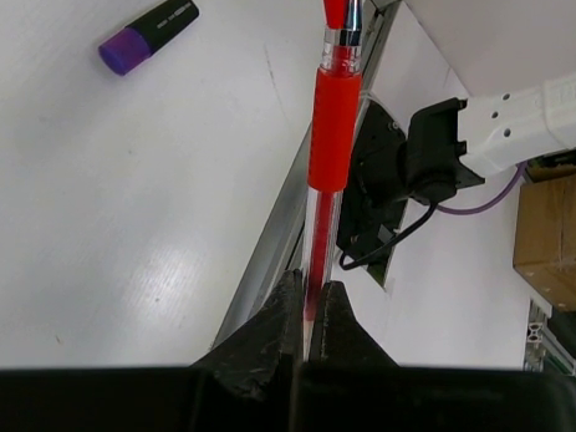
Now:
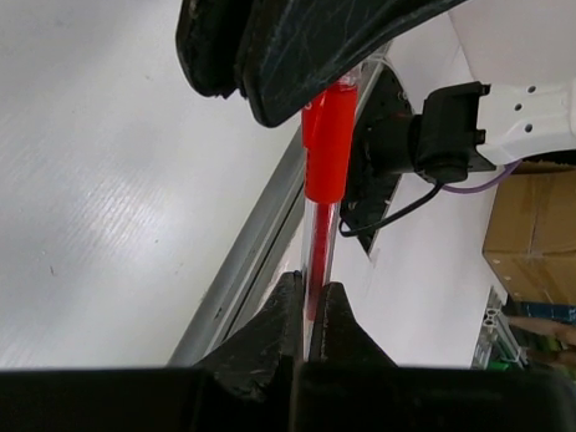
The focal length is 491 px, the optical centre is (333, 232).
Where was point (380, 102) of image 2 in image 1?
[370, 136]
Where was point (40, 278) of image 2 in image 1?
[48, 346]
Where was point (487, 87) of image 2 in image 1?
[464, 102]
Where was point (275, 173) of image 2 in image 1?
[270, 219]
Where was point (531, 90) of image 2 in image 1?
[506, 97]
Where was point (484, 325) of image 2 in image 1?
[529, 341]
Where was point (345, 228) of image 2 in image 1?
[348, 260]
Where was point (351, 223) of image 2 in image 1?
[355, 256]
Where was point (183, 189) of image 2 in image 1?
[178, 247]
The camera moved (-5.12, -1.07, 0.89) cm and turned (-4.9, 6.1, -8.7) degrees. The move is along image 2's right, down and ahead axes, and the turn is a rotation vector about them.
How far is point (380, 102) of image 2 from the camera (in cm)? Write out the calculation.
Same point in image 1: (370, 136)
Lens distortion: small
Corrected for the turn = (370, 136) rotated by (4.9, -6.1, 8.7) degrees = (336, 95)
Disparity in x = 336 - 380 = -44 px
Pixels from centre = 336 - 333 = 3 px
Depth = (focal length * move right - pixels from centre * move ahead) / disparity = (491 * (-5.12) - 3 * 0.89) / (-44) = (-2513.92 - 2.67) / (-44) = -2516.59 / (-44) = 57.2 cm
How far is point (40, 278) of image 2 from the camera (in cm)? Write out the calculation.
Same point in image 1: (48, 346)
Lens distortion: small
Corrected for the turn = (48, 346) rotated by (4.9, -6.1, 8.7) degrees = (-34, 258)
Disparity in x = -34 - 40 = -74 px
Pixels from centre = -34 - 333 = -367 px
Depth = (focal length * move right - pixels from centre * move ahead) / disparity = (491 * (-5.12) - (-367) * 0.89) / (-74) = (-2513.92 - (-326.63)) / (-74) = -2187.29 / (-74) = 29.6 cm
